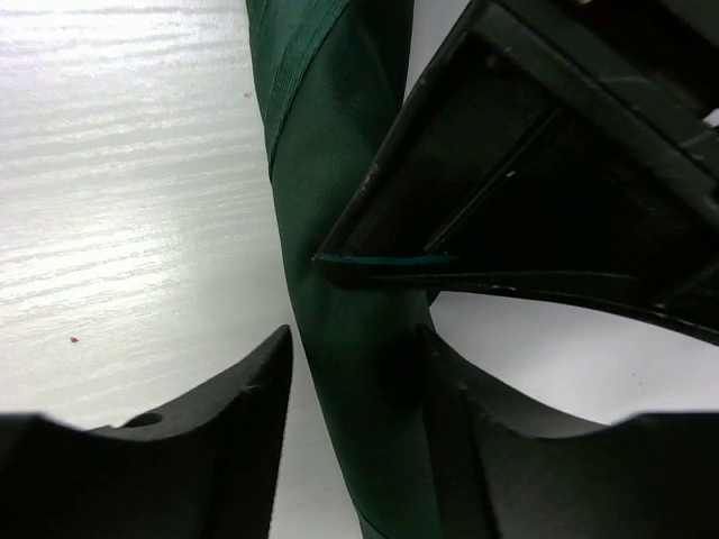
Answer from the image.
The depth of point (566, 463) is 47mm.
In this image, the depth of point (93, 314) is roughly 141mm.
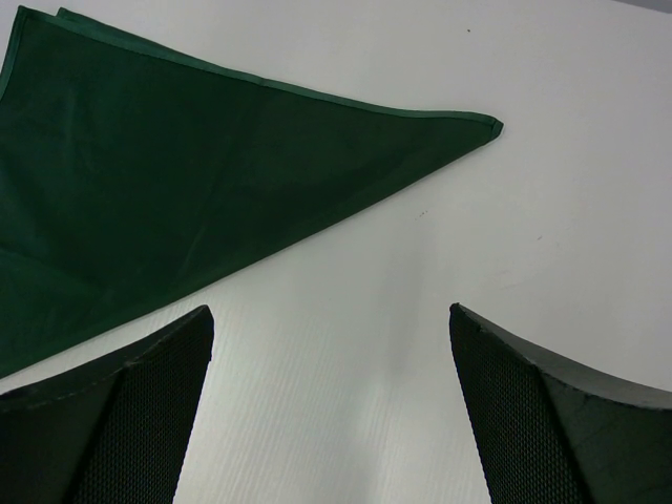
The depth of point (547, 174) is 372mm.
In this image, the depth of point (512, 306) is roughly 348mm.
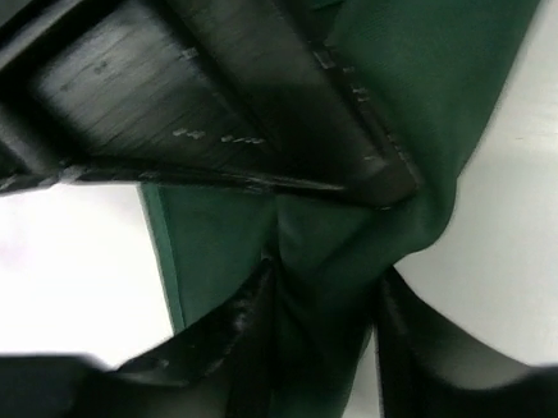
The depth of point (77, 23) is 94mm.
In this image, the depth of point (384, 210) is roughly 129mm.
